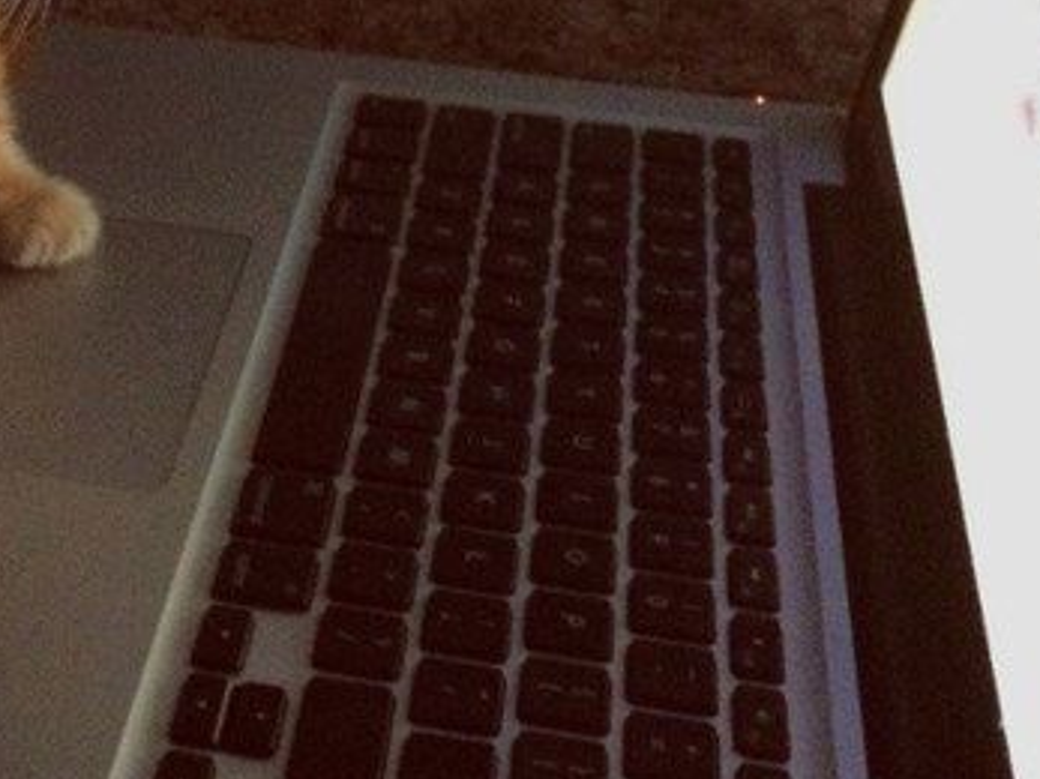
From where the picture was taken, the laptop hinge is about 597 millimetres away.
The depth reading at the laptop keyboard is 595 millimetres.
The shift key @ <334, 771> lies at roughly 538 millimetres from the camera.
